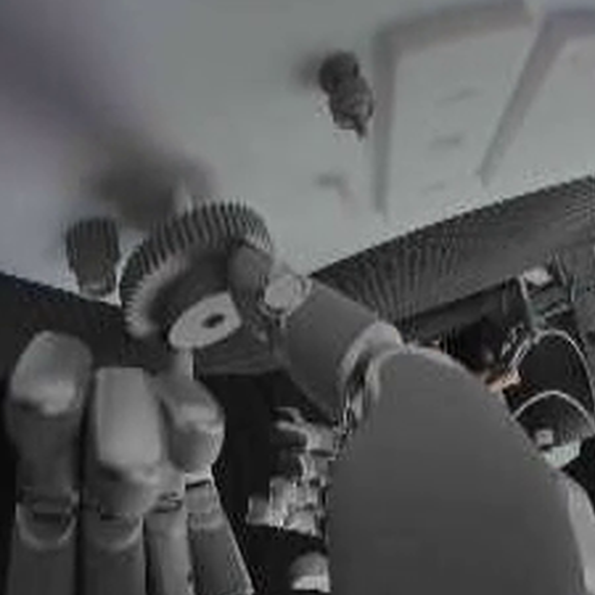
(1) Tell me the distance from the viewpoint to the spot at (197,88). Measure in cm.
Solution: Around 9.8 cm.
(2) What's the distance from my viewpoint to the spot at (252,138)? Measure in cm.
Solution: Around 12.6 cm.
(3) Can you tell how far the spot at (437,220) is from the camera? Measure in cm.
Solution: Around 25.5 cm.
